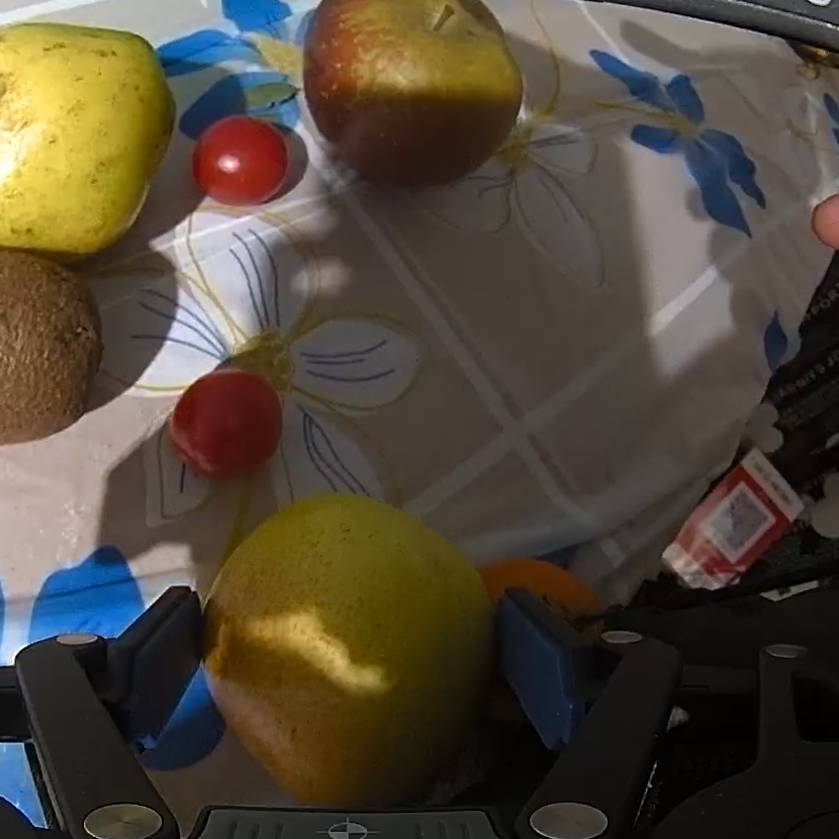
Question: Which of the yellow-green pear or the reddish apple could the wrist camera touch with a shorter straight move?
Answer: The yellow-green pear.

Question: If a background remover erased everything farther away than the nearer of the yellow-green pear and the reddish apple, would the yellow-green pear be erased?
Answer: No.

